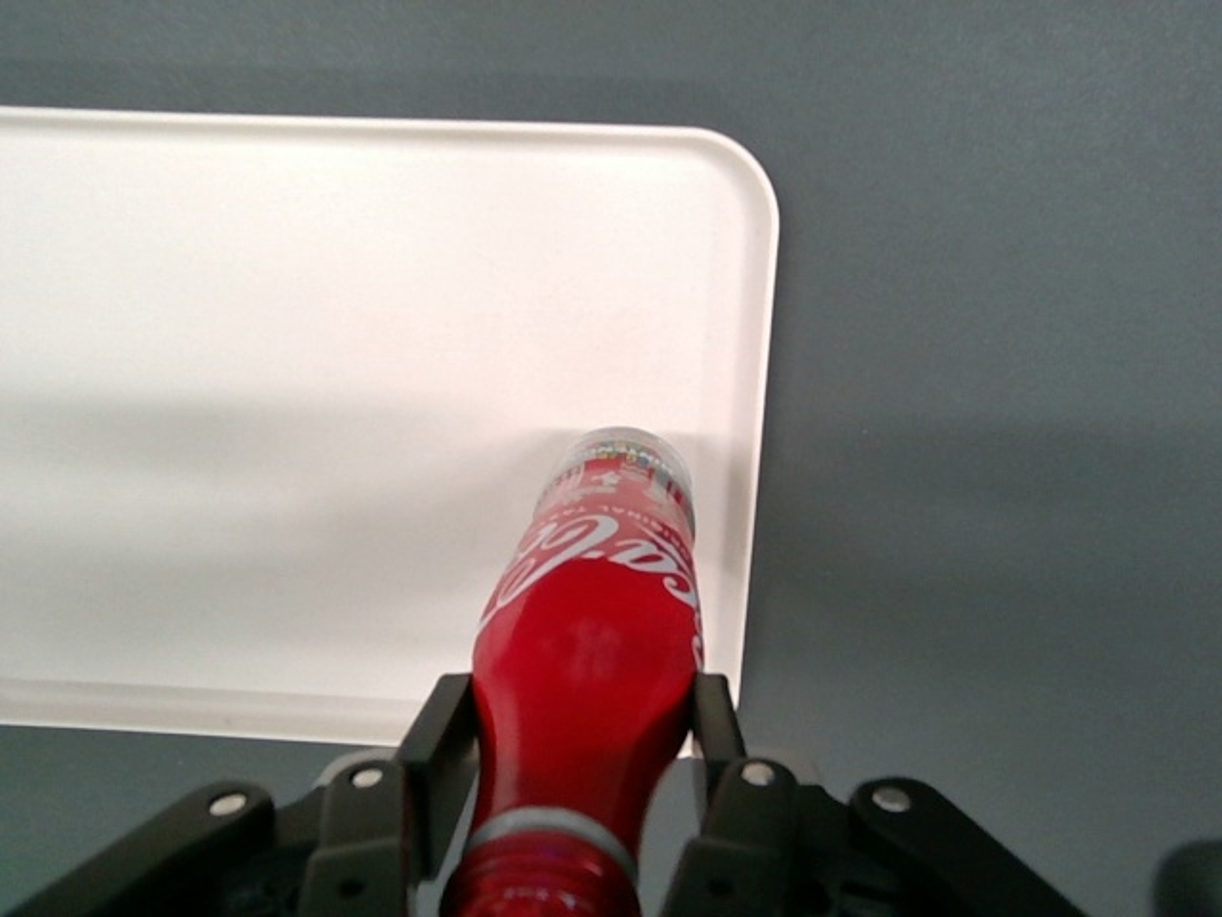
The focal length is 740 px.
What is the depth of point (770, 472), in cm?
31.2
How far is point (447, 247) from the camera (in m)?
0.29
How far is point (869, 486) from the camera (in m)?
0.31
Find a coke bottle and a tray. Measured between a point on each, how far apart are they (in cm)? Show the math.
Coke bottle: pixel (587, 660), depth ≈ 13.4 cm
Tray: pixel (308, 348), depth ≈ 30.0 cm
Offset across the image ≈ 14.7 cm
Depth offset = 30.0 - 13.4 = 16.6 cm
Total distance = √(offset across the image² + depth offset²) = √(14.7² + 16.6²) = 22.2 cm
